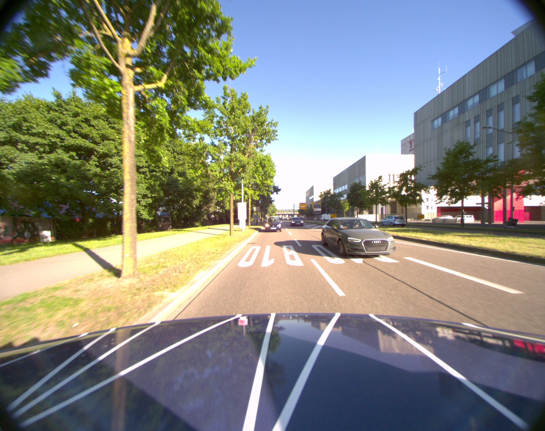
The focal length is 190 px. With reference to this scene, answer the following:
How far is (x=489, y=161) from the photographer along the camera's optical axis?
2199cm

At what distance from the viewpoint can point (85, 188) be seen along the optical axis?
13.2m

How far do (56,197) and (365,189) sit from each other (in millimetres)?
56511

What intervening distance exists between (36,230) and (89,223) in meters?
2.81

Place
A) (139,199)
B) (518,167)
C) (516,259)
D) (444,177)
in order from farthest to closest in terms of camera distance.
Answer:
(444,177) > (518,167) > (139,199) > (516,259)

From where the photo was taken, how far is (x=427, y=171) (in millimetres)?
37366

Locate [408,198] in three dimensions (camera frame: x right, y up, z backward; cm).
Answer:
(2273, 330, -3238)

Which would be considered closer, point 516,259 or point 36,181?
point 516,259

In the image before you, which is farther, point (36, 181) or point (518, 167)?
point (518, 167)

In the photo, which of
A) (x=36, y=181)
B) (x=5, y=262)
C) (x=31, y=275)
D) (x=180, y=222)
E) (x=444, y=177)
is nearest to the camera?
(x=31, y=275)

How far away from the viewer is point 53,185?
37.8 ft

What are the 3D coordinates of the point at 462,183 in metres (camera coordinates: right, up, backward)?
(21.49, 3.88, -21.83)

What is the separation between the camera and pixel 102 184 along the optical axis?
46.2 ft

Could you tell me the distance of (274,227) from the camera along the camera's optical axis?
19534mm

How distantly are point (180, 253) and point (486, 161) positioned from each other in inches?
1291

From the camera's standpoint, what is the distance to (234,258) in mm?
7778

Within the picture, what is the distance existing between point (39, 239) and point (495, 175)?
125 feet

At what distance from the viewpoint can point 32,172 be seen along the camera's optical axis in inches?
415

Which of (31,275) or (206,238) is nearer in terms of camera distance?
(31,275)

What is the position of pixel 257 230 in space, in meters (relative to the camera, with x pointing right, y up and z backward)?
(-1.69, -1.37, -19.87)

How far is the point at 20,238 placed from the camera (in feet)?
40.7

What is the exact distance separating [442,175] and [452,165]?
1581mm

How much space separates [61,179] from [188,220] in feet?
73.0
